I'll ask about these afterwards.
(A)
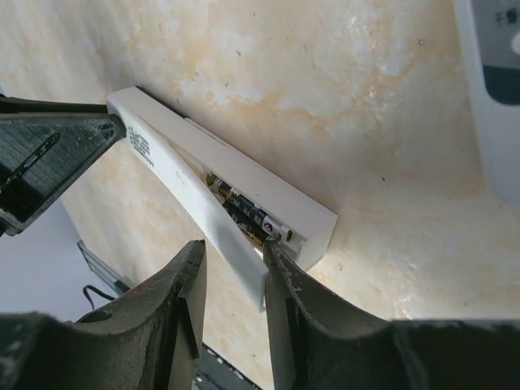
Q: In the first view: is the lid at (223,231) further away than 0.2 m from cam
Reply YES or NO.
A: NO
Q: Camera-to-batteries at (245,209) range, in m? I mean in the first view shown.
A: around 0.151 m
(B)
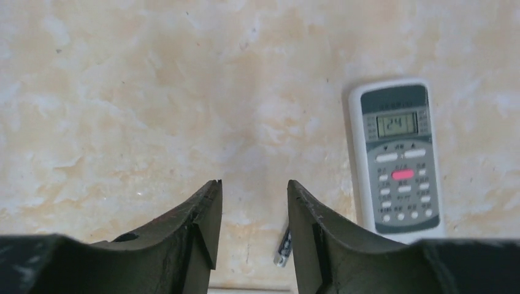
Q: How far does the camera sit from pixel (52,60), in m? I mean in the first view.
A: around 0.314 m
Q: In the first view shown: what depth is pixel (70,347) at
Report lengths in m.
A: around 0.039 m
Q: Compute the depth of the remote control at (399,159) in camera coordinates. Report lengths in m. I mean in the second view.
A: around 0.182 m
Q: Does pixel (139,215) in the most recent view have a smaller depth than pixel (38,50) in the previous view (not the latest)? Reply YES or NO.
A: YES
